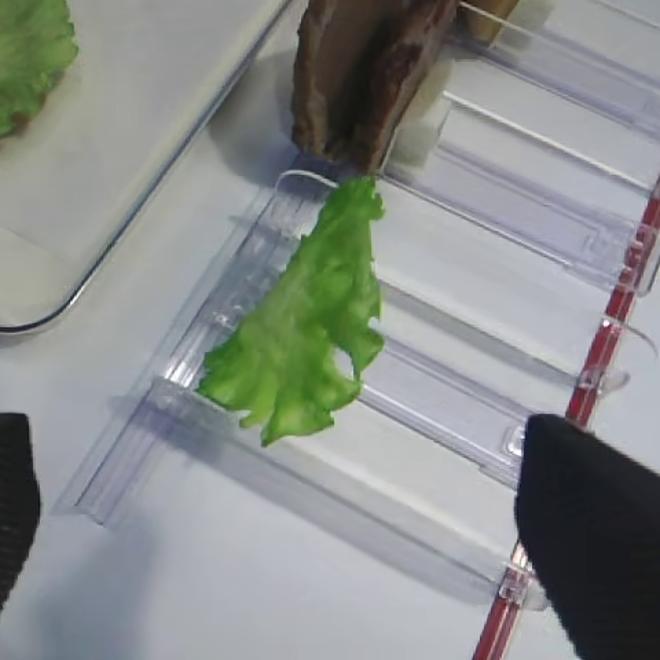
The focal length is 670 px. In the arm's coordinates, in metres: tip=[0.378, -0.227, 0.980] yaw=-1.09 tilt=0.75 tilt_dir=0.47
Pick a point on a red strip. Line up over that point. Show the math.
Red strip: pixel (503, 615)
Spot straight below the gripper: (275, 540)
Error right in the image ≈ 0.094 m
Error up in the image ≈ -0.028 m
Image right, in the arm's axes = (cos(yaw), sin(yaw)) = (cos(-1.09), sin(-1.09)) = (0.462, -0.887)
Image up, in the arm's axes = (-sin(yaw), cos(yaw)) = (0.887, 0.462)
Move = error right × image right + error up × image up = 0.094 × (0.462, -0.887) + (-0.028) × (0.887, 0.462) = (0.019, -0.096) m
New position = tip + move = (0.378, -0.227) + (0.019, -0.096) = (0.397, -0.323) m
Distance to move = √(0.019² + (-0.096)²) = 0.098 m
Already lined up (within 0.02 m)? 0.098 ≥ 0.02, so no
